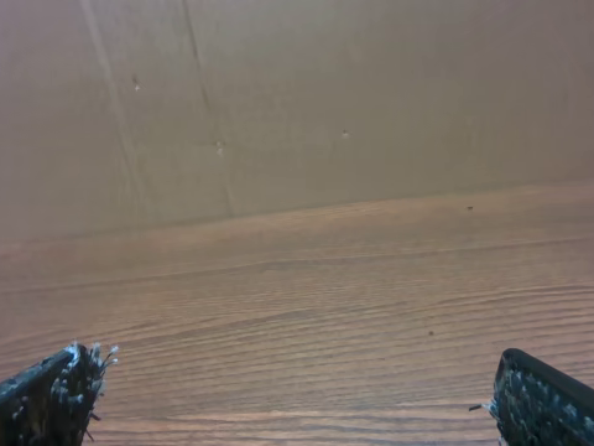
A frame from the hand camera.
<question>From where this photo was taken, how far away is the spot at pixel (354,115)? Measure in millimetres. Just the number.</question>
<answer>579</answer>
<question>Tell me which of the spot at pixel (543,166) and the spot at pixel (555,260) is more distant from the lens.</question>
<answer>spot at pixel (543,166)</answer>
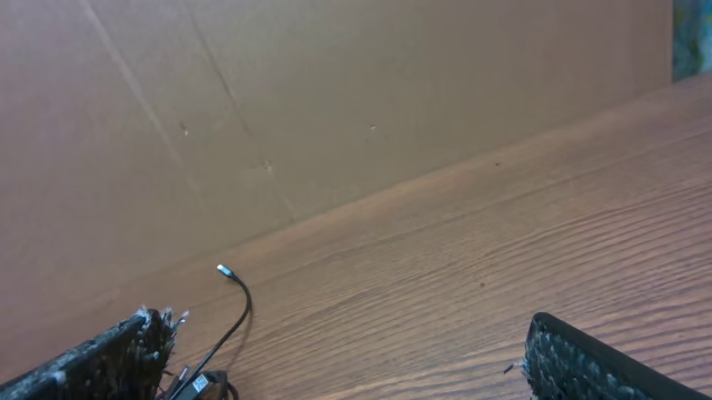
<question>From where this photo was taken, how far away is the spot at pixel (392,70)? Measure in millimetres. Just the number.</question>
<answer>563</answer>
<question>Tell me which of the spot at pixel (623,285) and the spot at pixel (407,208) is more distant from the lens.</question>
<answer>spot at pixel (407,208)</answer>
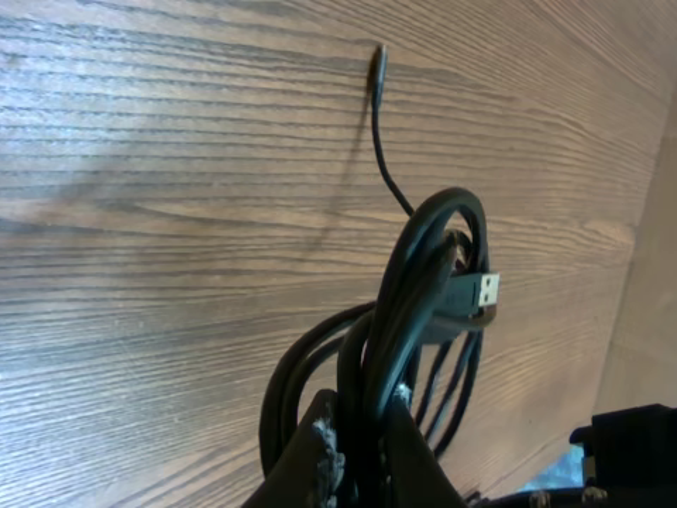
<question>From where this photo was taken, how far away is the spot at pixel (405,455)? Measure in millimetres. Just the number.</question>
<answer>67</answer>
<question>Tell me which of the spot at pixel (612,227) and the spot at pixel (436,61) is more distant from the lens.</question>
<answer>spot at pixel (612,227)</answer>
